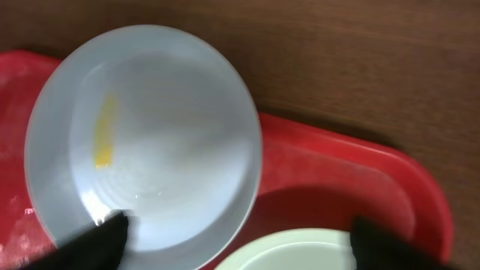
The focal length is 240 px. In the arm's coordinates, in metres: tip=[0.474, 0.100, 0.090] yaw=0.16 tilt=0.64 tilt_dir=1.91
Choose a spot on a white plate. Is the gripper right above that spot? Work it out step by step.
White plate: at (145, 74)
Spot straight below the gripper: (251, 206)
Error right in the image ≈ -0.088 m
Error up in the image ≈ 0.102 m
Image right, in the arm's axes = (cos(yaw), sin(yaw)) = (cos(0.16), sin(0.16)) = (0.987, 0.159)
Image up, in the arm's axes = (-sin(yaw), cos(yaw)) = (-0.159, 0.987)
Move = error right × image right + error up × image up = -0.088 × (0.987, 0.159) + 0.102 × (-0.159, 0.987) = (-0.103, 0.087) m
New position = tip + move = (0.474, 0.100) + (-0.103, 0.087) = (0.371, 0.187) m
Length of the move = √((-0.103)² + 0.087²) = 0.135 m
Lined up (within 0.02 m)? 0.135 ≥ 0.02, so no
